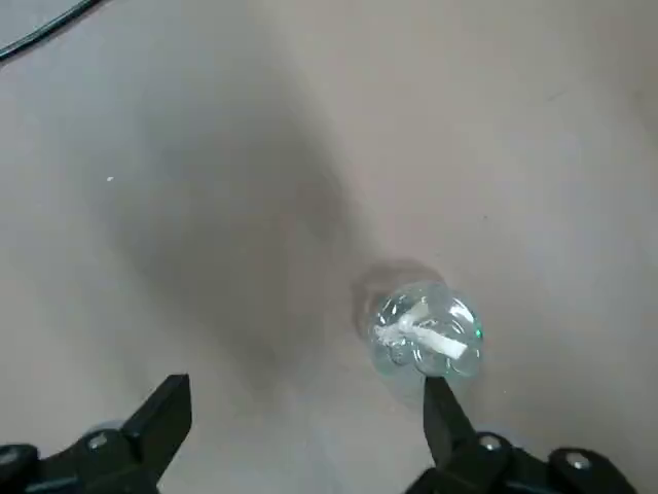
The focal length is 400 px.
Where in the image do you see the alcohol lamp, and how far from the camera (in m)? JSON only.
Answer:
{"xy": [424, 331], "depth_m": 0.297}

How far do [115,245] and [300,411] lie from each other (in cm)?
17.2

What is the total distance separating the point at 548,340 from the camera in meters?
0.326

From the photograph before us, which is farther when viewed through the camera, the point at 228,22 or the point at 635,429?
the point at 635,429

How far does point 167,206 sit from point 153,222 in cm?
1.4

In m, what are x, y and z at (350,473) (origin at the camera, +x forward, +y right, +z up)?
(0.291, 0.014, -0.163)

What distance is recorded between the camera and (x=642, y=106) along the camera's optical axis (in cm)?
35.2

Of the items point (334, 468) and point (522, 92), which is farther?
point (522, 92)

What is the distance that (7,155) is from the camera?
25.6cm

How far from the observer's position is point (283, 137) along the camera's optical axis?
0.953ft

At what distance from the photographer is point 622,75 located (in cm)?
34.9

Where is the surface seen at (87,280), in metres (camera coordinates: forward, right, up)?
(0.262, -0.161, -0.018)

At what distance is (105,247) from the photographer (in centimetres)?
26.5

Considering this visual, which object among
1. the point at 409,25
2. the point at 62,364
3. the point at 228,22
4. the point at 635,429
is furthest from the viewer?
the point at 635,429

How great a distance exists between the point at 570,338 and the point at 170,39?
1.266 ft

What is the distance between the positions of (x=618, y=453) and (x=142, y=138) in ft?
1.483

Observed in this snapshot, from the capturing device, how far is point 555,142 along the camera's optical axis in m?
0.334

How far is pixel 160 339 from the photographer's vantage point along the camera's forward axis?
0.885 feet
